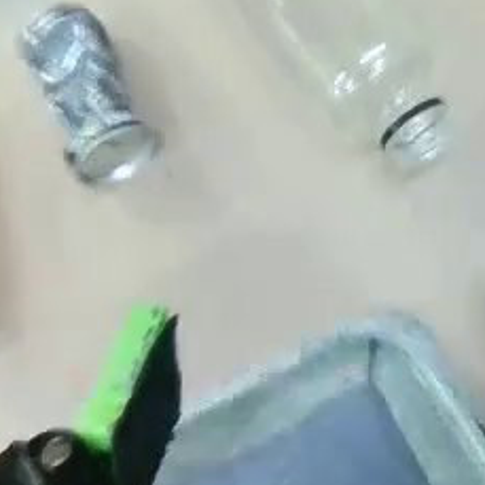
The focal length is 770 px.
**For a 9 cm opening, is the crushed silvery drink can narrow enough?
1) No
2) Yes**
2) Yes

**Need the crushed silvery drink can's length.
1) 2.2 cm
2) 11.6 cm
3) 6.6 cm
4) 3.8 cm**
2) 11.6 cm

